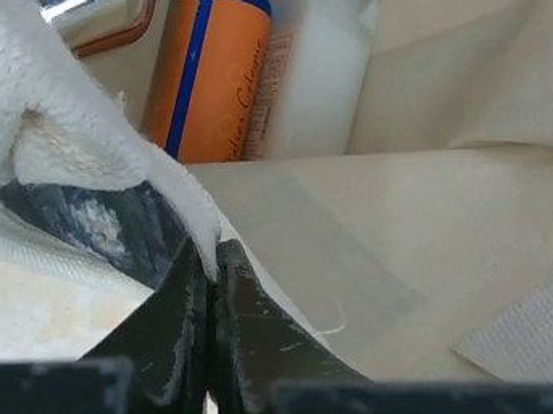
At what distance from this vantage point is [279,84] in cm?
35.4

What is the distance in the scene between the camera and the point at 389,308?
0.780ft

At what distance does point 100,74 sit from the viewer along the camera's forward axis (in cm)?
35.7

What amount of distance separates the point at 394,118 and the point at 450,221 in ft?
0.36

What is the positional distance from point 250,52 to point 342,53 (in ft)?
0.17

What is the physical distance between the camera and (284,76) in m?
0.35

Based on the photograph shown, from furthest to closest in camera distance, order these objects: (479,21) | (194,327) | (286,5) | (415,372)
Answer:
1. (286,5)
2. (479,21)
3. (415,372)
4. (194,327)

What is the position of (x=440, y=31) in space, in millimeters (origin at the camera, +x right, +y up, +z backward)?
(89, 97, -350)

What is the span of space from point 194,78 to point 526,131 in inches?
6.88

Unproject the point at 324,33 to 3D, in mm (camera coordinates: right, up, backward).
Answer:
(26, 96, -347)

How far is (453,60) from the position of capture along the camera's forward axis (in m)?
0.33

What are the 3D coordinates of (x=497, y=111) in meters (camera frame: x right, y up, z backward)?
(0.089, 0.039, -0.264)

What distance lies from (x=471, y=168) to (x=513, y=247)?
40mm

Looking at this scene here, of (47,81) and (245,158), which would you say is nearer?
(47,81)

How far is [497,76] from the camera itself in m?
0.28

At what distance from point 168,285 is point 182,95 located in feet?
0.81

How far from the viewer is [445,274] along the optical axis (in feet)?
0.79

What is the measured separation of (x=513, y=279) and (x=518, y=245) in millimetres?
14

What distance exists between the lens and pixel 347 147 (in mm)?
368

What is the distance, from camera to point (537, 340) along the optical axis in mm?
213

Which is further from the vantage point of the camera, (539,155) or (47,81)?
(539,155)

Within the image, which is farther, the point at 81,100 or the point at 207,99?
the point at 207,99

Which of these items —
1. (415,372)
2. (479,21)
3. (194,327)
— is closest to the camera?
(194,327)
